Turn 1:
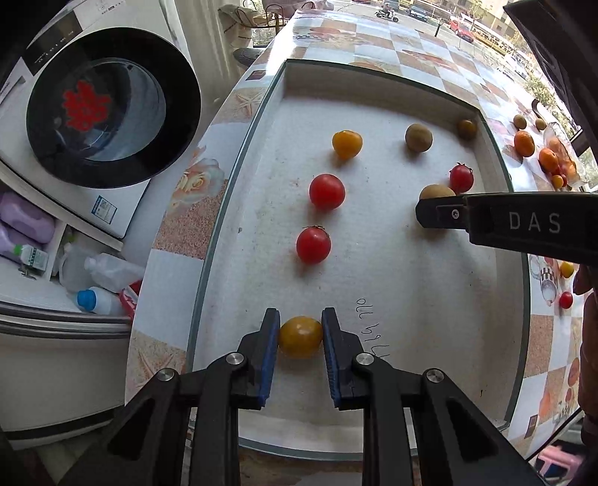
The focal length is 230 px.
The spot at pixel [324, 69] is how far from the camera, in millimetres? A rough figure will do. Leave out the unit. 166
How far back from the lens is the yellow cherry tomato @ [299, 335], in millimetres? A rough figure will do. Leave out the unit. 106
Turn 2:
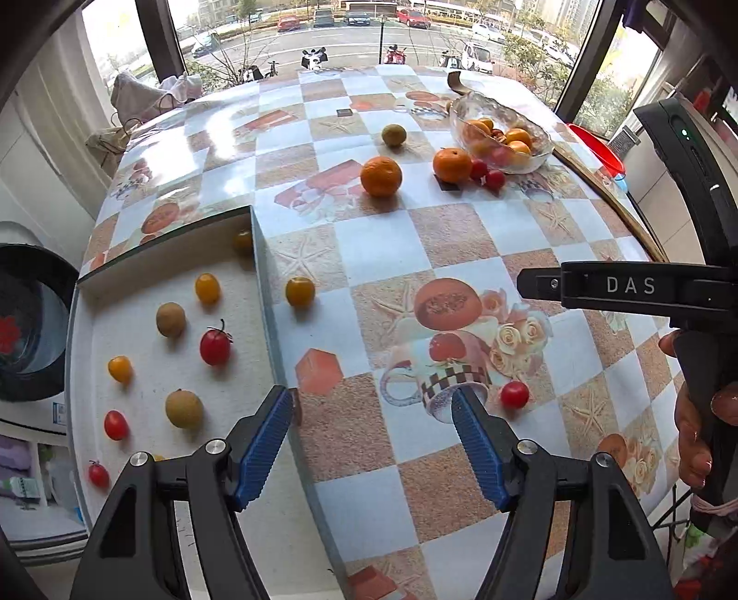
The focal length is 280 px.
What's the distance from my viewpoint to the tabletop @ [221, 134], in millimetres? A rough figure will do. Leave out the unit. 286
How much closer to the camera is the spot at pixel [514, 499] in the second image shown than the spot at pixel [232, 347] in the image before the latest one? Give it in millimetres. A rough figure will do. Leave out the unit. 69
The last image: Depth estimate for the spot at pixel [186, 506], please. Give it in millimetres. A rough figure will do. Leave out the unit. 134
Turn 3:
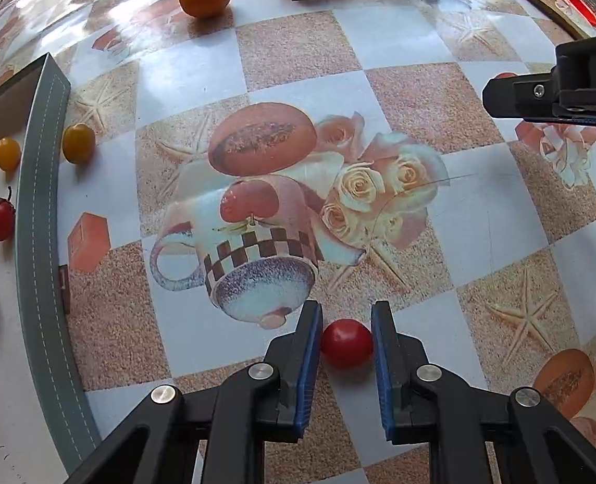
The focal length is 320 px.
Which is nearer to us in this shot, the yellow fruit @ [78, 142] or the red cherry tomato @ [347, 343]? red cherry tomato
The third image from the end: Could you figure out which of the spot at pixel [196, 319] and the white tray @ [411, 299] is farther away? white tray @ [411, 299]
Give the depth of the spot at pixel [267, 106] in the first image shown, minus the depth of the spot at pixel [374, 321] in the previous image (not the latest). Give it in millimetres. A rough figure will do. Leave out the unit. -49
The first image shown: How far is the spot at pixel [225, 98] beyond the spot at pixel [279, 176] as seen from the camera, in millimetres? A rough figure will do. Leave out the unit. 779
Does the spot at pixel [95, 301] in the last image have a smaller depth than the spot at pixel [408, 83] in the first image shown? yep
